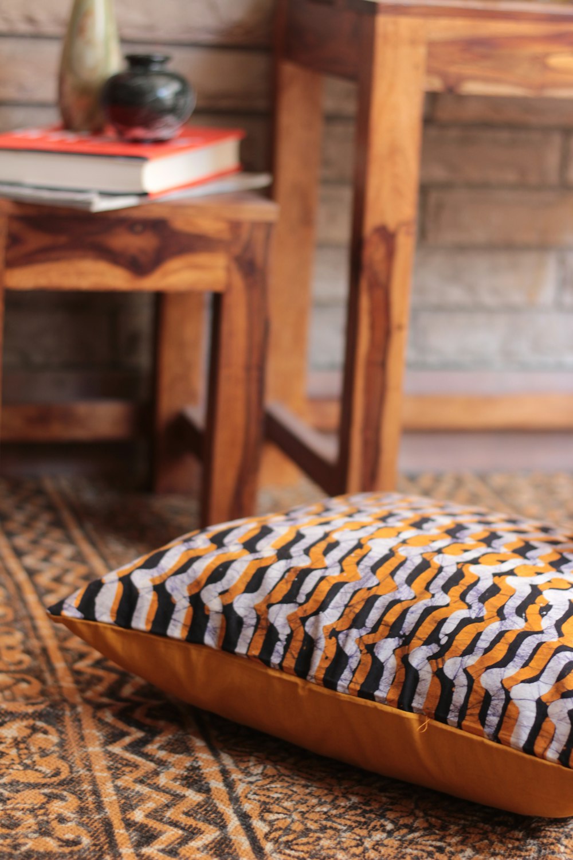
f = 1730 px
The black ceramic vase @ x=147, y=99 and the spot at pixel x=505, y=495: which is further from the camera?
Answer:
spot at pixel x=505, y=495
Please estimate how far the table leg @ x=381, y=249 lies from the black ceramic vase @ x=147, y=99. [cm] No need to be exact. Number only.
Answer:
28
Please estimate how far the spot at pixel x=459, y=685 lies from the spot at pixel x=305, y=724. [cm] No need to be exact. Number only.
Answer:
14
